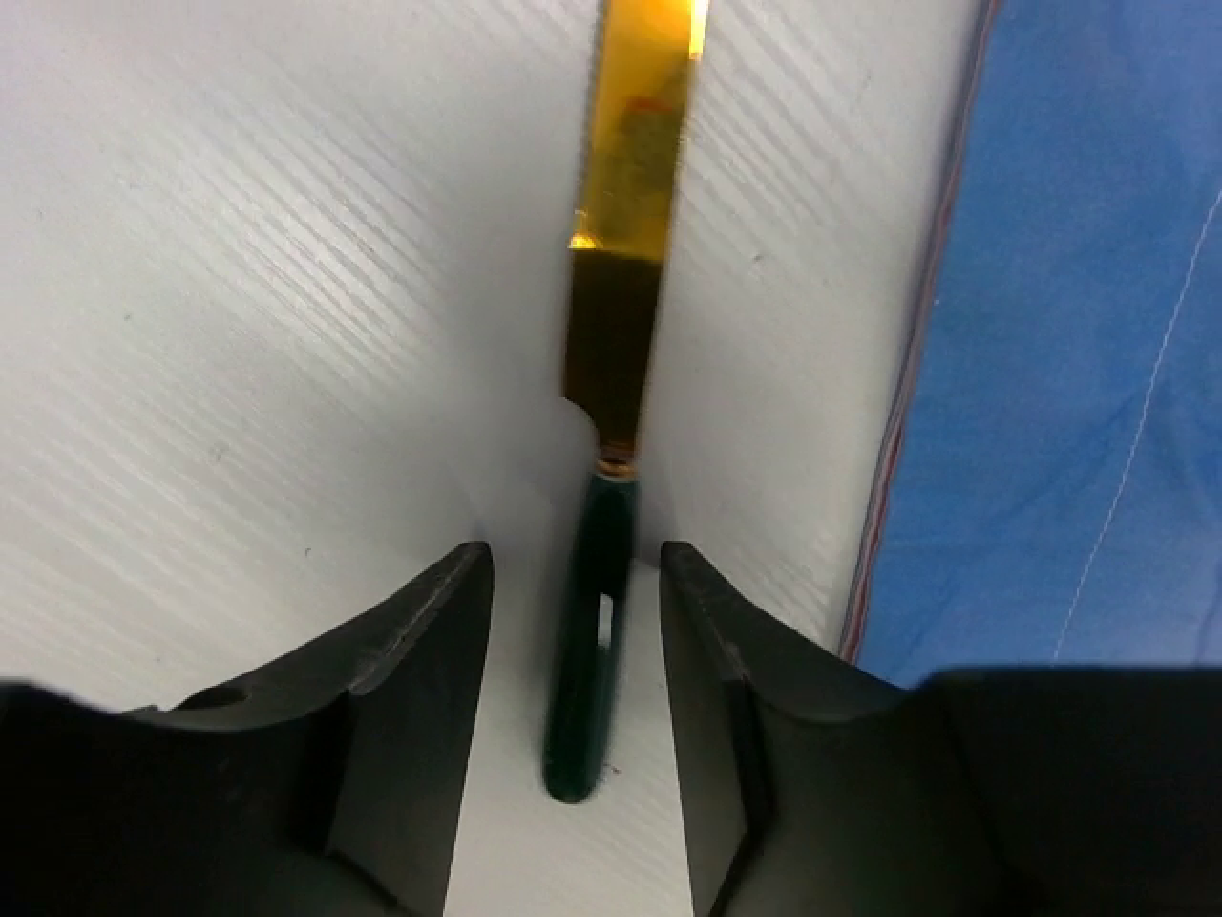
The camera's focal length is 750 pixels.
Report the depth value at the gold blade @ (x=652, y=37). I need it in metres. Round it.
0.11 metres
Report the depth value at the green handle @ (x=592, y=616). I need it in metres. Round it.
0.15 metres
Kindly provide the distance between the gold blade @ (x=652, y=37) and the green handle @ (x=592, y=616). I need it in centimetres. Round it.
10 centimetres
